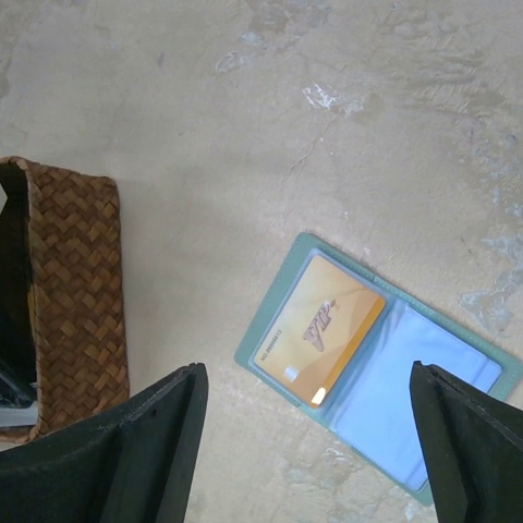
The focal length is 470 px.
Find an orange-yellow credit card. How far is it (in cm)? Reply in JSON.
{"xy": [331, 309], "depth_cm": 30.3}
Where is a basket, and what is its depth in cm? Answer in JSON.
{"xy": [58, 228], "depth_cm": 32.1}
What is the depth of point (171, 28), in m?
0.36
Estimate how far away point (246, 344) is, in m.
0.33
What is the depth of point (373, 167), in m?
0.30
